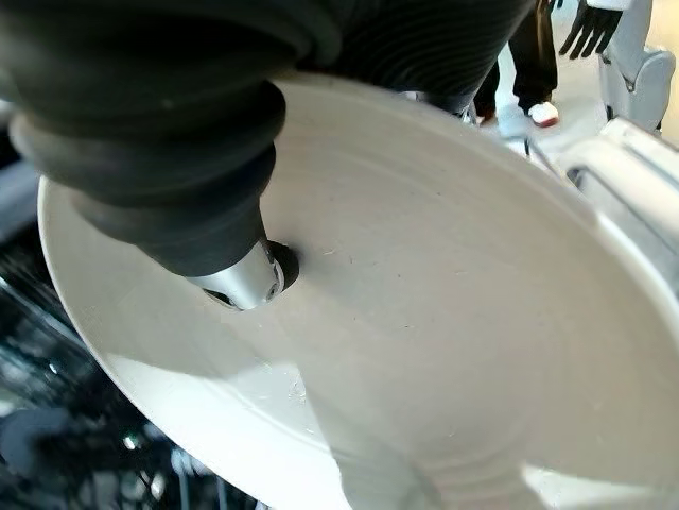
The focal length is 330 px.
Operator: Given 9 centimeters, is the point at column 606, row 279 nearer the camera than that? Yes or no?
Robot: yes
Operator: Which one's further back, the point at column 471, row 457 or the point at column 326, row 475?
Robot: the point at column 326, row 475
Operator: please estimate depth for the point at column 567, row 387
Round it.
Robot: about 10 centimeters
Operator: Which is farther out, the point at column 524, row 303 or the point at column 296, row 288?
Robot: the point at column 296, row 288
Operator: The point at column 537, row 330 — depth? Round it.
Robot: about 9 centimeters
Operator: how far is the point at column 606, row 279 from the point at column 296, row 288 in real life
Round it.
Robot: about 10 centimeters
